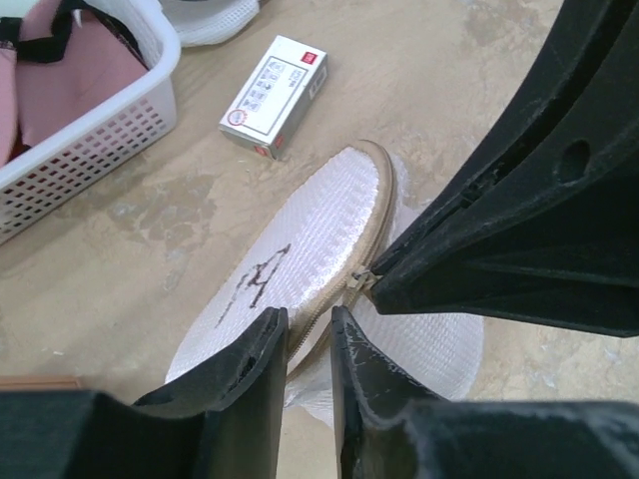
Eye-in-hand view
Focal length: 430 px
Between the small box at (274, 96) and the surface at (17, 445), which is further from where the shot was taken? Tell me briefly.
The small box at (274, 96), I'd say.
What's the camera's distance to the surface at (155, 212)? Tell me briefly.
I'd estimate 40.8 cm.
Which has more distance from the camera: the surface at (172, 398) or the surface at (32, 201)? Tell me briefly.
The surface at (32, 201) is further.
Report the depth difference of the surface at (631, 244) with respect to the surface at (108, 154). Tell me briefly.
About -28.0 cm.
